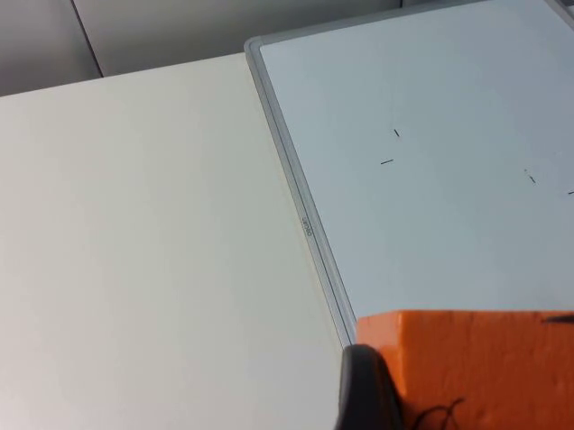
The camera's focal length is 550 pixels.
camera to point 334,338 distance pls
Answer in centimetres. about 44.7cm
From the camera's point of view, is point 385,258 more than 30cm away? yes
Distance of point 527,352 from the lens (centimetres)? about 10.1cm
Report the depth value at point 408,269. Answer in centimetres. about 47.8cm
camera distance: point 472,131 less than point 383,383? no
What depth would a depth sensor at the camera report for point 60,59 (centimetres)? about 70.1cm
